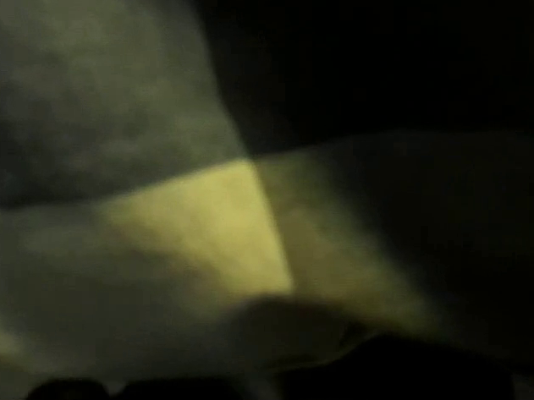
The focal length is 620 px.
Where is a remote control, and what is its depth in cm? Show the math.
Pixel: (410, 391)
Opposite edges: (277, 375), (515, 398)
Span in pixels = sqrt((515 - 277)**2 + (398 - 375)**2) = 239 px
Actual span ~ 5.3 cm
Depth = focal length * actual span / span in pixels = 620 * 5.3 / 239 = 13.7 cm
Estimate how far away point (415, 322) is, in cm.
7.5
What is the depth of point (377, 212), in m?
0.07
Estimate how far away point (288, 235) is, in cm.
6.7
